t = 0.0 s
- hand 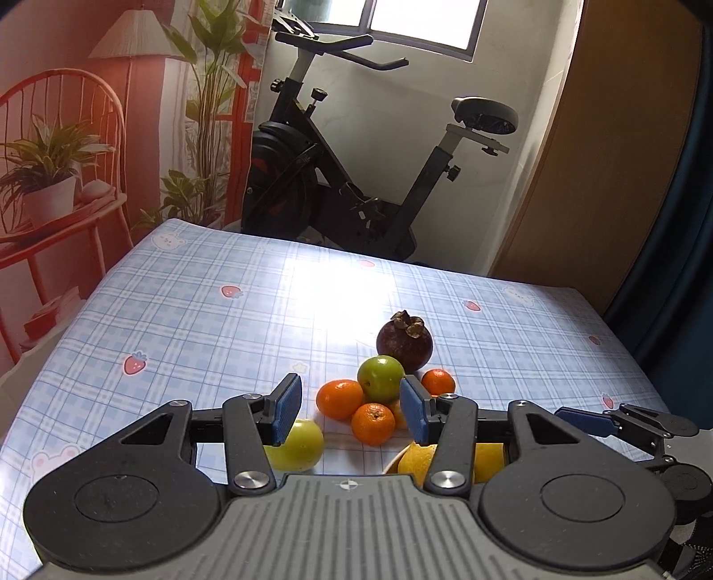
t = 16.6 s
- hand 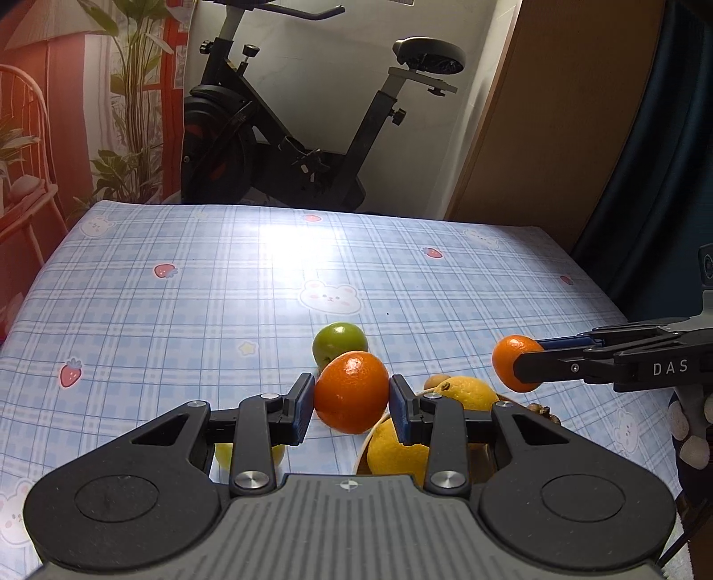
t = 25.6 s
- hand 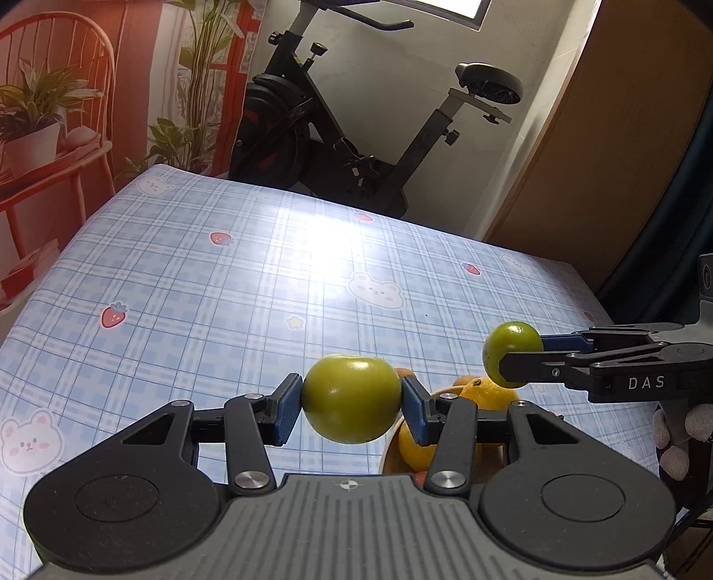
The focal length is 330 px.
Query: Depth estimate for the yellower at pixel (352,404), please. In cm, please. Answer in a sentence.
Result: From the viewpoint of this photo, the yellower at pixel (352,404) is 13.0 cm away.
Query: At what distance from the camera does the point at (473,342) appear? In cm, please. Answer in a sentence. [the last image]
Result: The point at (473,342) lies at roughly 36.6 cm from the camera.
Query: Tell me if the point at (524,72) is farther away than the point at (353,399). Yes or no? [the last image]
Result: yes
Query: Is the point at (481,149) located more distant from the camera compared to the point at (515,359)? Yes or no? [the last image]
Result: yes
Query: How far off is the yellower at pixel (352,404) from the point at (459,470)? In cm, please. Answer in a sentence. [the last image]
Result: As the crow flies, the point at (459,470) to the yellower at pixel (352,404) is 7.4 cm.
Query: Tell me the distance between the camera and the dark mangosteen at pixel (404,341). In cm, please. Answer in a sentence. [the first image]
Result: The dark mangosteen at pixel (404,341) lies at roughly 33.4 cm from the camera.
